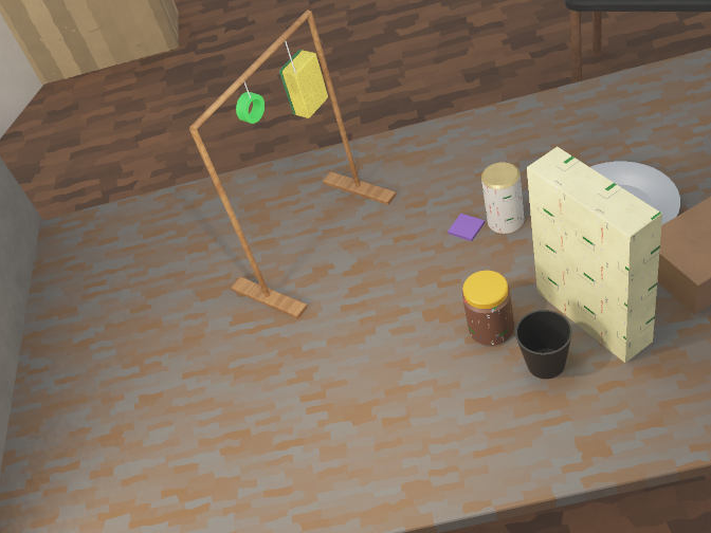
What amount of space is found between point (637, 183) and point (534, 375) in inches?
17.63

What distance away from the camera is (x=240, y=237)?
1.468m

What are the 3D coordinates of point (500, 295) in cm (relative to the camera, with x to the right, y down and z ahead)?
(22.5, 4.5, 135.4)

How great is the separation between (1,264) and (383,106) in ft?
5.075

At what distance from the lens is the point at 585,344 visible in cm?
139.9

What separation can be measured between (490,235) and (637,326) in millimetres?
361

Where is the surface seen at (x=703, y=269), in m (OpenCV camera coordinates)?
(0.536, 0.004, 1.355)

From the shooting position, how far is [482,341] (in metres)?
1.423

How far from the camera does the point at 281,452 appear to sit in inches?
54.48

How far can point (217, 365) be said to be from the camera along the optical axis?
1.525 metres

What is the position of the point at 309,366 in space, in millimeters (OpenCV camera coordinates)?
(-78, 170, 1482)

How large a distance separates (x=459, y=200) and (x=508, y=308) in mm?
346

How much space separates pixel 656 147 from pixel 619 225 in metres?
0.558

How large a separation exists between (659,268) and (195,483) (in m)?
0.821

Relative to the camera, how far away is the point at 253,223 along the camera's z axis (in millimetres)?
1742

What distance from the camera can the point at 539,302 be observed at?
4.823ft

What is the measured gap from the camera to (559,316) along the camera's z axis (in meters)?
1.344

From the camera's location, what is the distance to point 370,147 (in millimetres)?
1818
